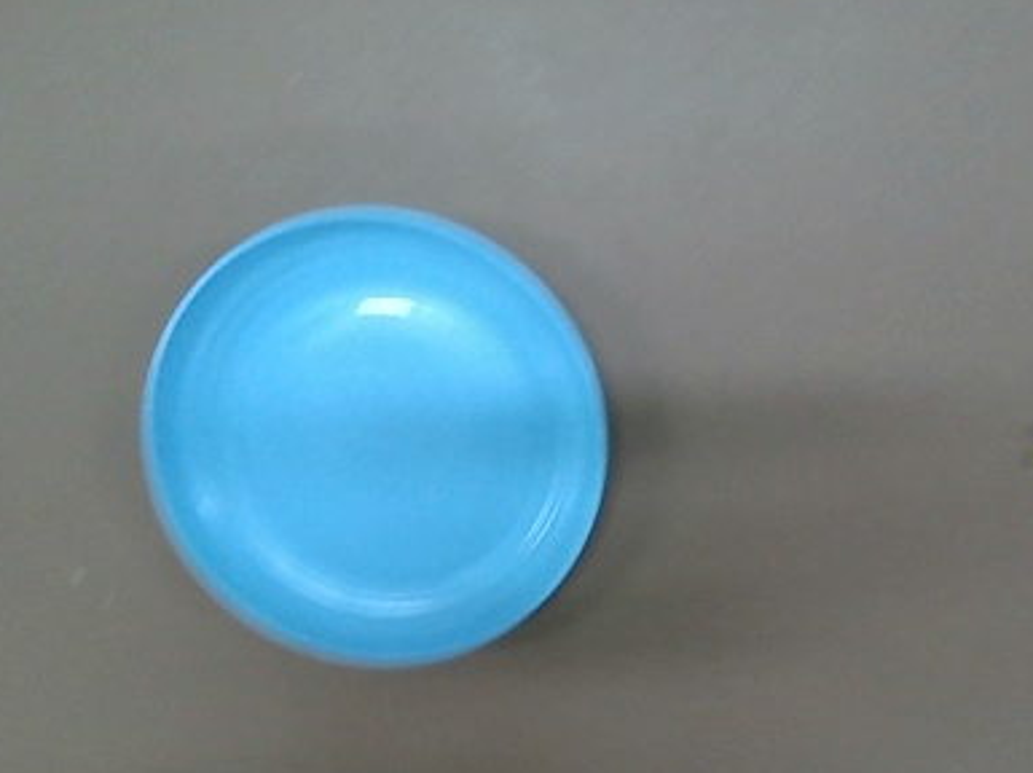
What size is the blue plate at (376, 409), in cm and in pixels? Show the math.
Actual span ≈ 19.8 cm
Edge pixels: (209, 271), (541, 603)
Apparent span = √((541 - 209)² + (603 - 271)²) = 470 px
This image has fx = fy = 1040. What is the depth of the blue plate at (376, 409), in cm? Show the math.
Distance from the camera = focal length × actual span / apparent span = 1040 × 19.8 / 470 = 43.8 cm
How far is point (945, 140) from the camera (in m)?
0.432
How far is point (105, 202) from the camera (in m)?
0.440
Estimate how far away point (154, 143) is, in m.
0.434
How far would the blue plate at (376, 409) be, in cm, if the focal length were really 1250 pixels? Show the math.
Distance from the camera = focal length × actual span / apparent span = 1250 × 19.8 / 470 = 52.7 cm
